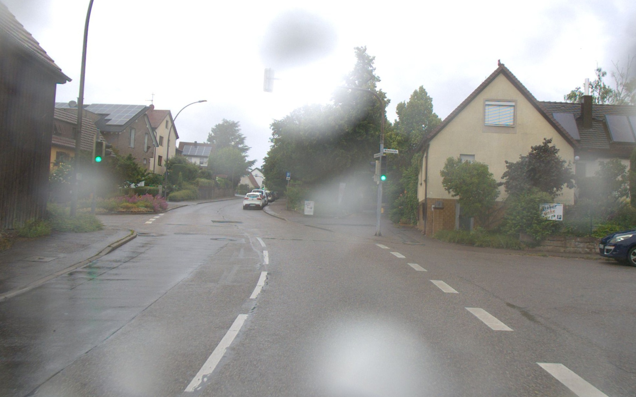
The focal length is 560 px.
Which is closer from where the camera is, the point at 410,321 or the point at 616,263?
the point at 410,321

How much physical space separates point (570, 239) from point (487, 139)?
278 inches

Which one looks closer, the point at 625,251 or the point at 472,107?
the point at 625,251

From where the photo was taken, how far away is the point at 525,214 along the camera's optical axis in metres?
21.5

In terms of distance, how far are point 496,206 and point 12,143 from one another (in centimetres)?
2009

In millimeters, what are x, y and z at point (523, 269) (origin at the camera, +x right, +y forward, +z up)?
(5177, 14076, -1710)

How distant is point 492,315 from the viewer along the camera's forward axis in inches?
308

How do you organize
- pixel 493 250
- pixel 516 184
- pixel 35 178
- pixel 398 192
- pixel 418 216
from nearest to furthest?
pixel 35 178 < pixel 493 250 < pixel 516 184 < pixel 418 216 < pixel 398 192

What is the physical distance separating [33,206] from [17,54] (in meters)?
4.27

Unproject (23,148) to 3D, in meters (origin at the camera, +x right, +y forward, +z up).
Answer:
(-8.10, 15.70, 1.32)

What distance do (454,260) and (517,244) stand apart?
6876 millimetres

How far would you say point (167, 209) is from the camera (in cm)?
4021

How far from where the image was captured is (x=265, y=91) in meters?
24.4

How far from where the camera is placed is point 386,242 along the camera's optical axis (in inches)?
847

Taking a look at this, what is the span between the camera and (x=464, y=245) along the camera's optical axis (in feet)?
72.3

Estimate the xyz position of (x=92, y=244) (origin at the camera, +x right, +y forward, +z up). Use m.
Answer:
(-5.70, 14.39, -1.11)

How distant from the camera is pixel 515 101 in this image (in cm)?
2664

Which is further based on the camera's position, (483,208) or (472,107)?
(472,107)

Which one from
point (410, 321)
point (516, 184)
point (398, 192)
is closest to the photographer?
point (410, 321)

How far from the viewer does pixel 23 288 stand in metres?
8.83

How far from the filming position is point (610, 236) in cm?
1811

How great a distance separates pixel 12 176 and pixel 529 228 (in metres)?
17.3

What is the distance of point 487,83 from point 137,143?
5127cm
